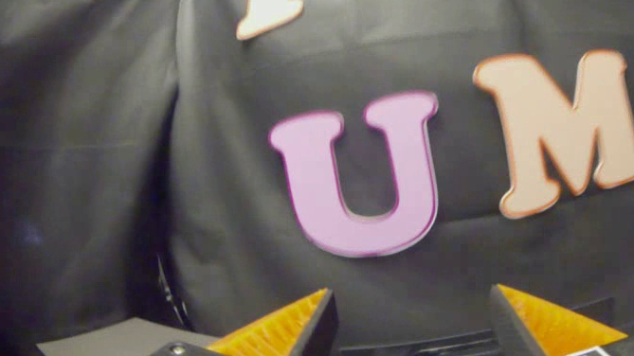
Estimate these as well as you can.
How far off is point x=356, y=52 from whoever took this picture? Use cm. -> 51.7 centimeters
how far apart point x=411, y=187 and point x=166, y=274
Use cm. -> 59.9 centimeters
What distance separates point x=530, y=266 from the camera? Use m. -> 0.415 meters
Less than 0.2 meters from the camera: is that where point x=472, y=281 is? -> no
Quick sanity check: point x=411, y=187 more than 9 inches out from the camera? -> yes
